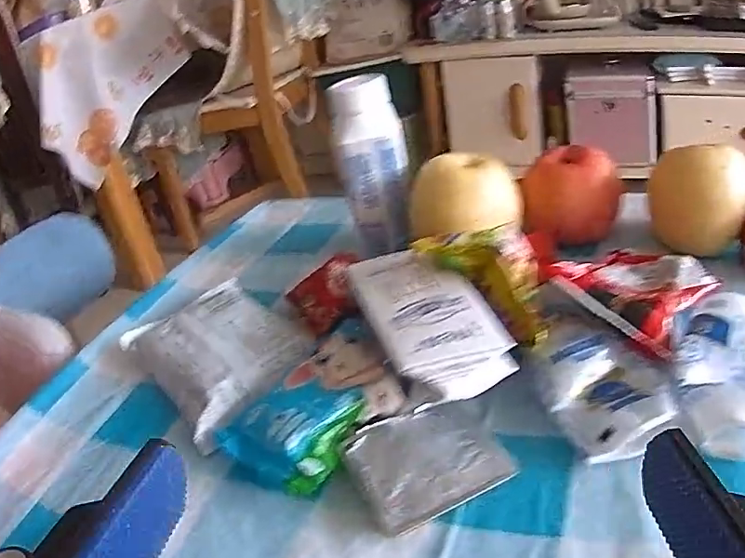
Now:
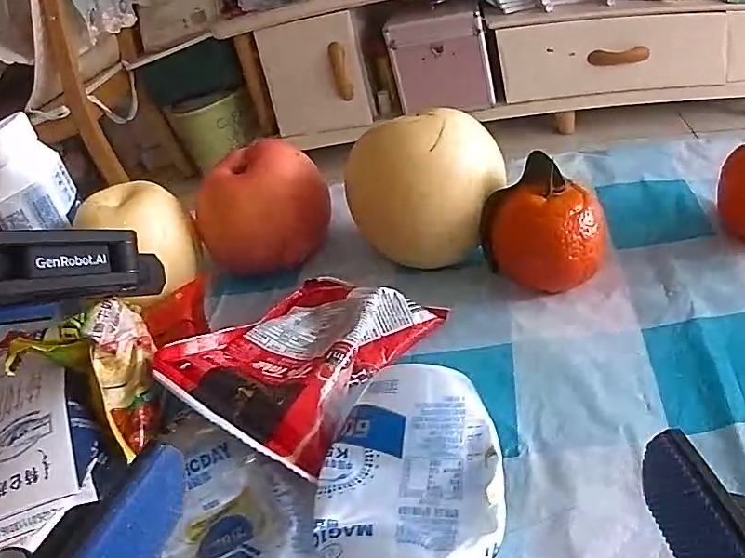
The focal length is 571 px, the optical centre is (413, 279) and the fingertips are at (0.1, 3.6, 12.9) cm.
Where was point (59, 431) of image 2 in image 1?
[478, 308]
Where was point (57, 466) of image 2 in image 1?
[485, 330]
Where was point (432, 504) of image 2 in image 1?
out of view
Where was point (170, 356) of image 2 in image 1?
[562, 270]
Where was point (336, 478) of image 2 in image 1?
[688, 357]
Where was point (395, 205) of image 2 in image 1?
[688, 204]
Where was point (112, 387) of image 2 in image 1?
[517, 284]
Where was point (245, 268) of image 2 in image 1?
[556, 236]
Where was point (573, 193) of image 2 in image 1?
out of view
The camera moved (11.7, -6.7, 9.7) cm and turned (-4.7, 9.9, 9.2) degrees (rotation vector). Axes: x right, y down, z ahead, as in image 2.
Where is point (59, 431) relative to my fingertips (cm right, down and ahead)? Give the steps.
Same point in image 1: (478, 308)
Lens distortion: too large to triangulate
Depth by eye ≈ 18.0 cm
Right of the camera ≈ -13.3 cm
Down from the camera ≈ 5.8 cm
From the fingertips = (right, down, depth) − fingertips = (-13.3, 5.8, 18.0) − (0.1, 3.6, 12.9) = (-13.4, 2.2, 5.1) cm
If I closed now, would that point be between the fingertips? no
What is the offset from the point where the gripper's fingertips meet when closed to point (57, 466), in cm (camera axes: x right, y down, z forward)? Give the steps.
Same point in image 1: (485, 330)
Lens distortion: too large to triangulate
Depth by eye ≈ 16.8 cm
Right of the camera ≈ -12.8 cm
Down from the camera ≈ 6.7 cm
From the fingertips = (right, down, depth) − fingertips = (-12.8, 6.7, 16.8) − (0.1, 3.6, 12.9) = (-12.9, 3.1, 3.9) cm
If I closed now, would that point be between the fingertips? no
